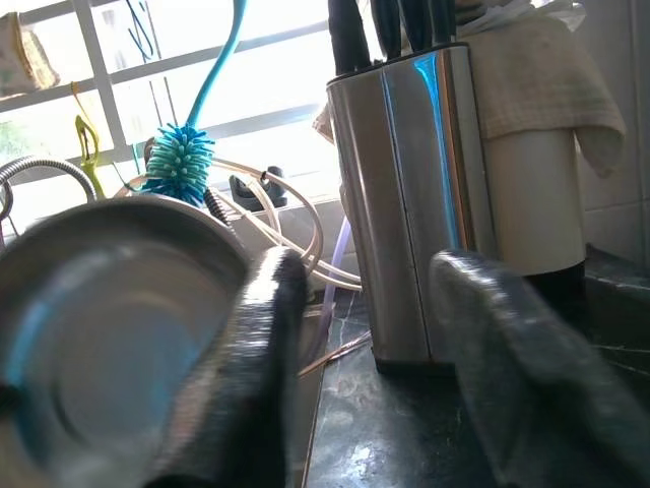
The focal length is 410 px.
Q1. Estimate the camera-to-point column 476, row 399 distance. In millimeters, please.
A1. About 79 mm.

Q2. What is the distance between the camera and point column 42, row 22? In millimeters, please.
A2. Roughly 579 mm.

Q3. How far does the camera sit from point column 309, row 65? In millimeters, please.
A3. I'd say 558 mm.

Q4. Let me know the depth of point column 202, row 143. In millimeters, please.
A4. Approximately 391 mm.

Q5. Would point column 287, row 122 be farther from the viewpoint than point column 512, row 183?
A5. Yep

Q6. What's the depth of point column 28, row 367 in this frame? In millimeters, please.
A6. 200 mm or so.

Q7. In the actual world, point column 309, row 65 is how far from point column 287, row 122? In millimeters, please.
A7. Around 83 mm.

